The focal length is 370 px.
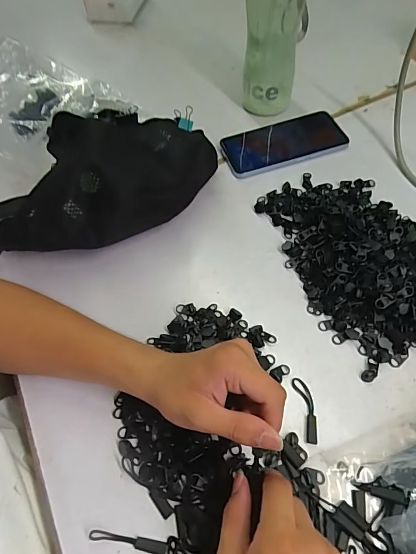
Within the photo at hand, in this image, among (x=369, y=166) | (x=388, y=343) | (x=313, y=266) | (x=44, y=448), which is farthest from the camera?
(x=369, y=166)

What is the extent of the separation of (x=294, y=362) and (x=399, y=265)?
14.7 cm

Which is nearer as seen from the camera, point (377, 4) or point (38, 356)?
point (38, 356)

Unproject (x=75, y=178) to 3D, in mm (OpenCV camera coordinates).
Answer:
(-131, -96, 369)

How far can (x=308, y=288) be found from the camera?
0.398 meters

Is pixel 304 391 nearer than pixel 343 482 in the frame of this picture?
No

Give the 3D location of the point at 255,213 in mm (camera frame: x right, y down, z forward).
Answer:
(57, -77, 457)

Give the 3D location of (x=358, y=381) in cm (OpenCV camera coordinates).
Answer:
(14.1, 9.8, 34.8)

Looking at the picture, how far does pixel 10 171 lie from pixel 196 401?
0.445m

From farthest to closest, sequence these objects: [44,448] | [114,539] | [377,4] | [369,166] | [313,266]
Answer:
[377,4] > [369,166] > [313,266] > [44,448] > [114,539]

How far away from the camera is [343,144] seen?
0.504m

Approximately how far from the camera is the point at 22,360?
1.053ft

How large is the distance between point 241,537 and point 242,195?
35.7 centimetres

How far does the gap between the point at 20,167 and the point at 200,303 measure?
1.097 feet

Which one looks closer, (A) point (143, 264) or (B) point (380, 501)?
(B) point (380, 501)

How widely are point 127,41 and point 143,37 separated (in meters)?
0.034

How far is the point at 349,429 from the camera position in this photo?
0.324m

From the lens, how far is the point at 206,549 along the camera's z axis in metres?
0.274

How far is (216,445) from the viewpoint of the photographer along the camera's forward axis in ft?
1.043

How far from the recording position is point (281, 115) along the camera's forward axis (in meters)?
0.559

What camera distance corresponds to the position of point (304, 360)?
0.360 metres

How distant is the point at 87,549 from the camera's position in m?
0.281

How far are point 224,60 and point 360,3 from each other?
358 millimetres
